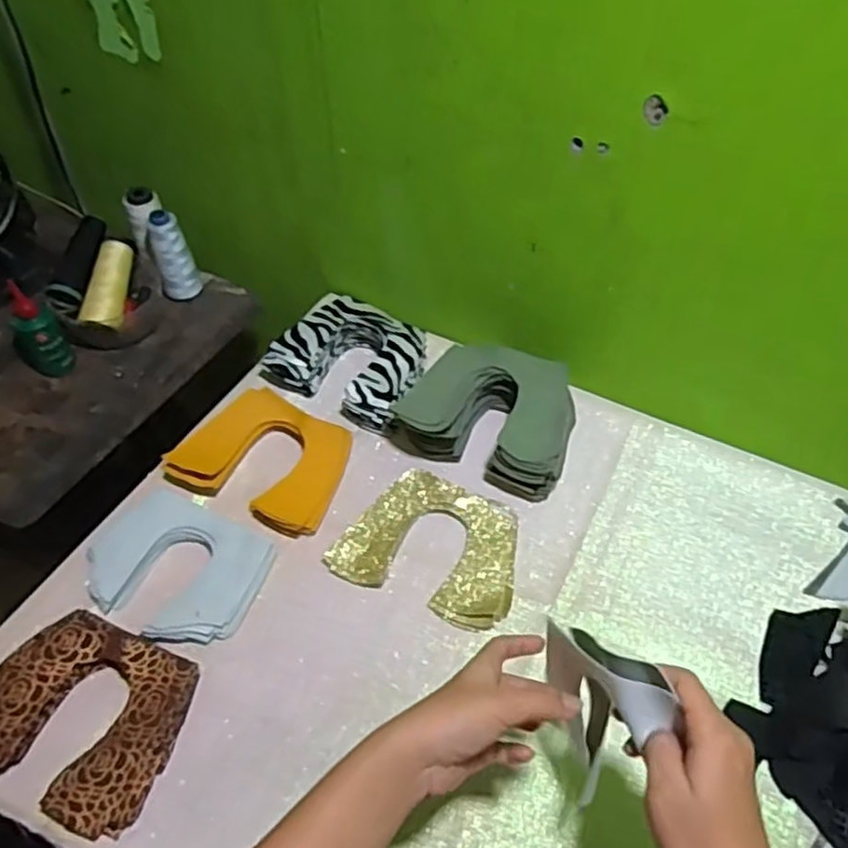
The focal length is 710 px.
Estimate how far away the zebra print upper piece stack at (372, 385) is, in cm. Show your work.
Edge pixels: (287, 328), (410, 388)
True size ≈ 15.5 cm
Size in the image = sqrt((410 - 287)^2 + (388 - 328)^2) = 137 px
Distance from the camera = focal length * true size / size in the image = 710 * 15.5 / 137 = 80.3 cm
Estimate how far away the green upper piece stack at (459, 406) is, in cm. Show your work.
Edge pixels: (394, 404), (563, 471)
True size ≈ 19.0 cm
Size in the image = sqrt((563 - 394)^2 + (471 - 404)^2) = 182 px
Distance from the camera = focal length * true size / size in the image = 710 * 19.0 / 182 = 74.1 cm
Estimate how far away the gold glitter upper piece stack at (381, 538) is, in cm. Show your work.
Edge pixels: (337, 539), (510, 610)
True size ≈ 17.9 cm
Size in the image = sqrt((510 - 337)^2 + (610 - 539)^2) = 187 px
Distance from the camera = focal length * true size / size in the image = 710 * 17.9 / 187 = 68.0 cm
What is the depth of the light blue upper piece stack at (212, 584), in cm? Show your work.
Edge pixels: (97, 532), (249, 608)
True size ≈ 15.5 cm
Size in the image = sqrt((249 - 97)^2 + (608 - 532)^2) = 170 px
Distance from the camera = focal length * true size / size in the image = 710 * 15.5 / 170 = 64.7 cm
